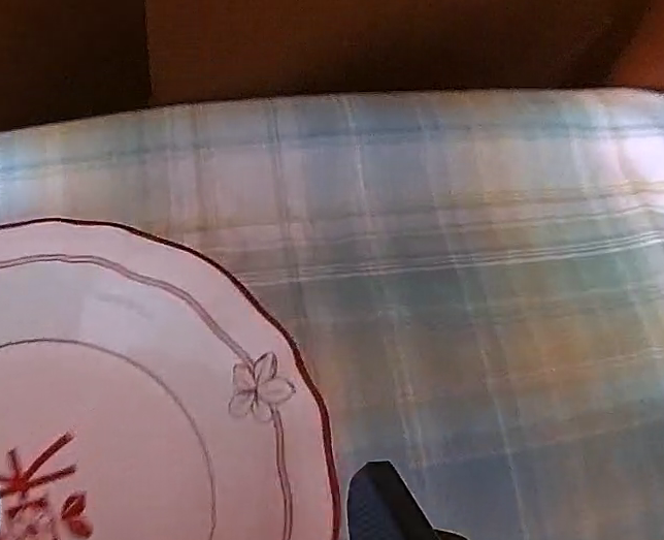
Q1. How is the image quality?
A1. somewhat soft and grainy

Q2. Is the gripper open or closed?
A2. can't tell; only part of it is visible

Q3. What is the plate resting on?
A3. a plaid tablecloth

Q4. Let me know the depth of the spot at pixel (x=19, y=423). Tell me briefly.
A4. Roughly 179 millimeters.

